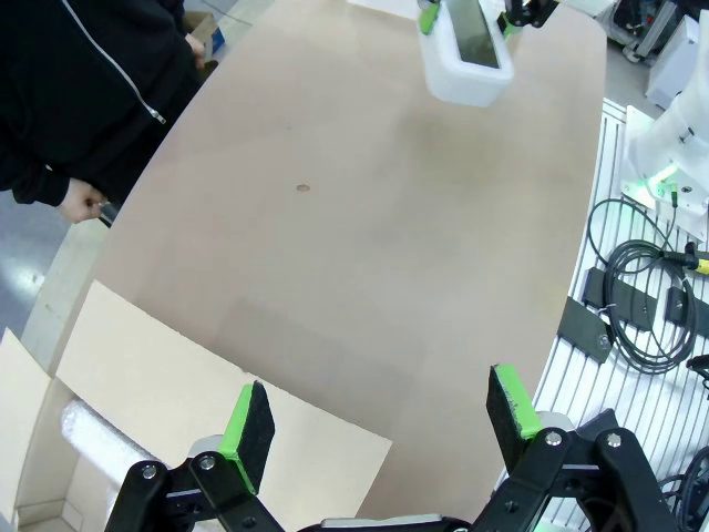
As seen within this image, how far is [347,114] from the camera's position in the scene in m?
0.527

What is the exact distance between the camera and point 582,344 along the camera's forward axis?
55.4cm

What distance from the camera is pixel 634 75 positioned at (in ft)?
5.177

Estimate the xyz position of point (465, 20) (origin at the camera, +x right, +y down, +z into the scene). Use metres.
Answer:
(0.106, -0.235, 0.316)

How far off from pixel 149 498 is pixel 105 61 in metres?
0.603

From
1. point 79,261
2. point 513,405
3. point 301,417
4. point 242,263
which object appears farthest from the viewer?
point 79,261

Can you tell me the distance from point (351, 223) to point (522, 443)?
1.320 ft

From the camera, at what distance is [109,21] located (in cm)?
42.3

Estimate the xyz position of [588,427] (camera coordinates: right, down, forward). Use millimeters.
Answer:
(367, 244, 518)

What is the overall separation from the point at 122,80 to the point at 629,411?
0.964 m

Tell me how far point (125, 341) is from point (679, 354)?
0.806 meters

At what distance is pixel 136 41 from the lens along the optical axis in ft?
1.591

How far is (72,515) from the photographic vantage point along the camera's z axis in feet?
1.274

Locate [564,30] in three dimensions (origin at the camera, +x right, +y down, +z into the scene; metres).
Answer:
(0.385, -0.438, 0.566)

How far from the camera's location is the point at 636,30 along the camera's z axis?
1495mm

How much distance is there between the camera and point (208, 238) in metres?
0.488

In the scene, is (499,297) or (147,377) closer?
(147,377)

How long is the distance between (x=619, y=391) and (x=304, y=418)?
529 millimetres

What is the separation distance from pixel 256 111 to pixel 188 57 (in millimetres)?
245

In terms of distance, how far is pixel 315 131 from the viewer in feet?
1.713

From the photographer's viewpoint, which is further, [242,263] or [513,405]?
[242,263]

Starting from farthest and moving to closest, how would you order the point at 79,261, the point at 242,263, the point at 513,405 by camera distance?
the point at 79,261 → the point at 242,263 → the point at 513,405

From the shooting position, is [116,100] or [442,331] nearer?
[442,331]
